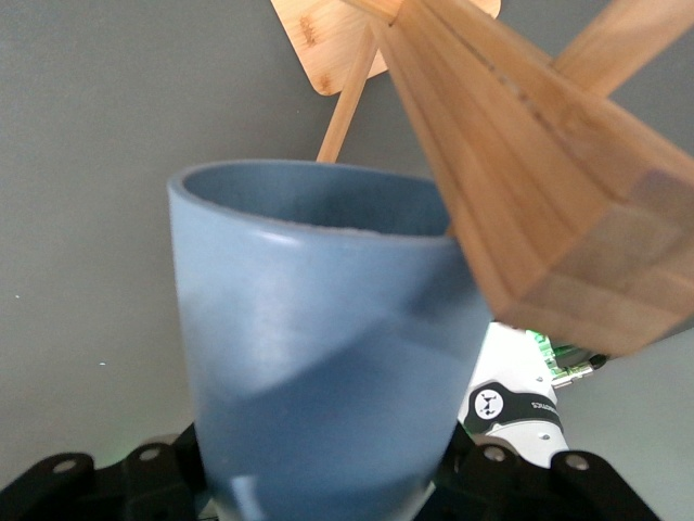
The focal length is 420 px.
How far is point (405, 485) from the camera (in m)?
0.103
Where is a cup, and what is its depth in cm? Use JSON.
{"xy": [336, 317], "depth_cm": 7.5}
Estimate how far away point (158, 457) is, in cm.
11.0
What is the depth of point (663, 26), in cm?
6.4
